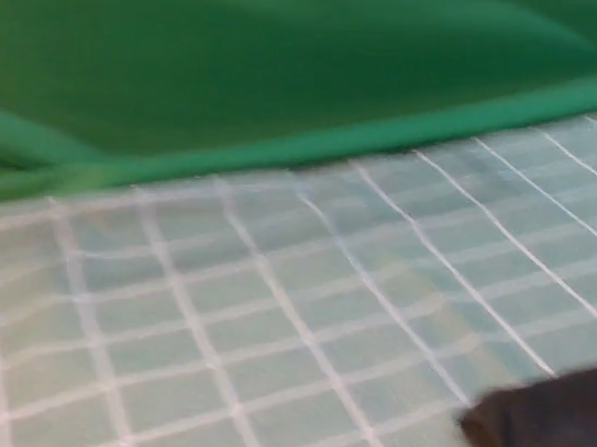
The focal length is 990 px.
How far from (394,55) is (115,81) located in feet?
0.590

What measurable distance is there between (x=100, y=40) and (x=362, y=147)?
6.88 inches

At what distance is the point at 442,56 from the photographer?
2.222 ft

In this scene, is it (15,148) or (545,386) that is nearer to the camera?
(545,386)

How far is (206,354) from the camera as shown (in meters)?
0.473

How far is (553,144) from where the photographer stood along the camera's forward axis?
0.664 metres

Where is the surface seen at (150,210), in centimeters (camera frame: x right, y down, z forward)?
(-8.7, -0.8, 61.0)

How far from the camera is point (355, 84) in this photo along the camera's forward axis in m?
0.673

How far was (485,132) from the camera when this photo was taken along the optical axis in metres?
0.684

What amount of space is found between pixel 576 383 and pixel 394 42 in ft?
1.047

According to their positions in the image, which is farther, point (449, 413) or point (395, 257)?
point (395, 257)

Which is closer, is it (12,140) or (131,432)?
(131,432)

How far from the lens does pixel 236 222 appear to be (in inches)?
23.28

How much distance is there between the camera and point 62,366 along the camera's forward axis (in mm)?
475

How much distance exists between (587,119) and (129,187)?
322mm

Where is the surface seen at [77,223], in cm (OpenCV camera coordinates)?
(-12.6, 0.0, 60.2)

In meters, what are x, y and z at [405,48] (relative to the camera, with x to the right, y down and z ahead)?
(0.072, -0.118, 0.670)

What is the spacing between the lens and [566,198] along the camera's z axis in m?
0.590

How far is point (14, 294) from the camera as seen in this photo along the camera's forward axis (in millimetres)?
535

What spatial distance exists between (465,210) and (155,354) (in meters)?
0.208

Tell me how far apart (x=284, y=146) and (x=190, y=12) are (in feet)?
0.335
